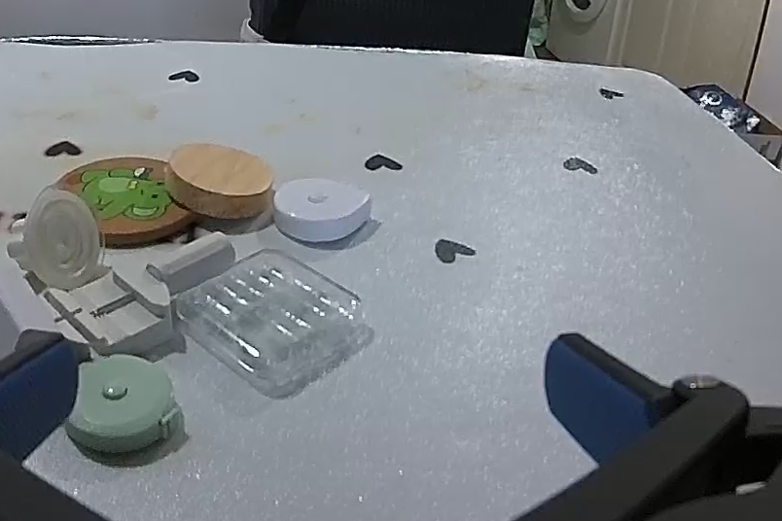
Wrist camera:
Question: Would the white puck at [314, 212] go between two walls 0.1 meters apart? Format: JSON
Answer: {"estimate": true}

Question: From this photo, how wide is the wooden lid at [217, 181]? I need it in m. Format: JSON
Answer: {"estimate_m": 0.064}

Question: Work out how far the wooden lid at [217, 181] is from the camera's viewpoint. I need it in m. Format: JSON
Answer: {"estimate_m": 0.440}

